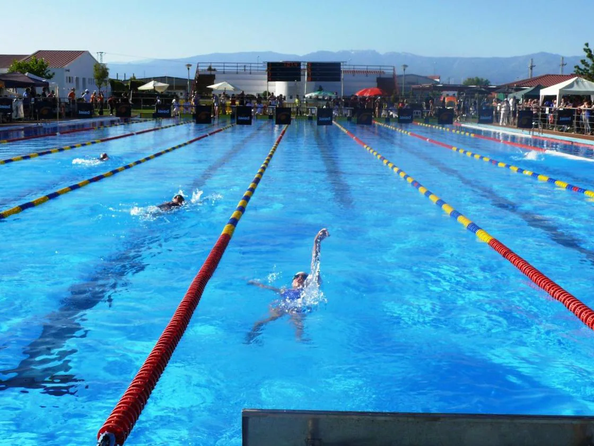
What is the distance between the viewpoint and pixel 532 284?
218 inches

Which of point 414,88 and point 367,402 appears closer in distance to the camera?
point 367,402

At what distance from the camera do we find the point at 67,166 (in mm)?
12728

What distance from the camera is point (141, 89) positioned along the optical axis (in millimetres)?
38625

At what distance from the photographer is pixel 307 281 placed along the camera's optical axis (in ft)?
17.2

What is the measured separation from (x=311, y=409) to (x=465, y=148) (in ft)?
50.7

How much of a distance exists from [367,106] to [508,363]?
104 feet

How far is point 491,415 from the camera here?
2116 mm

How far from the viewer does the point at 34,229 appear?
24.6ft

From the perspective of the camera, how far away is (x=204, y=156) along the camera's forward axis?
15033 mm

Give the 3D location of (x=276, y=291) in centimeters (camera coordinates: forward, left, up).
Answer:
(550, 18, -59)

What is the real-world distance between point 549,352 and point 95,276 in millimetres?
3802

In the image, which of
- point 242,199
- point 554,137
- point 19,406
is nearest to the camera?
point 19,406

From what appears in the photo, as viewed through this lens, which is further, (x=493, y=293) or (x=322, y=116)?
(x=322, y=116)

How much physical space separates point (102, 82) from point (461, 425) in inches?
2439

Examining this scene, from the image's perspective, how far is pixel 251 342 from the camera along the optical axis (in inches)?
177

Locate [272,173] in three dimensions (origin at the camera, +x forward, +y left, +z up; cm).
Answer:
(1239, 47, 96)

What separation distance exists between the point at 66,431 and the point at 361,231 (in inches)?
200

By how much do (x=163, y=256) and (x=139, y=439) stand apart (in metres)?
3.45

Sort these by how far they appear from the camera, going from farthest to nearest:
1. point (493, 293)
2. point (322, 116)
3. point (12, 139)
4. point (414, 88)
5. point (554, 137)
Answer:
point (414, 88)
point (322, 116)
point (554, 137)
point (12, 139)
point (493, 293)

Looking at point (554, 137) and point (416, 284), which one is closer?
point (416, 284)

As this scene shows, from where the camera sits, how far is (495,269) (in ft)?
20.2

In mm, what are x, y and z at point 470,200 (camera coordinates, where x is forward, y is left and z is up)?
(9752, -2647, 336)
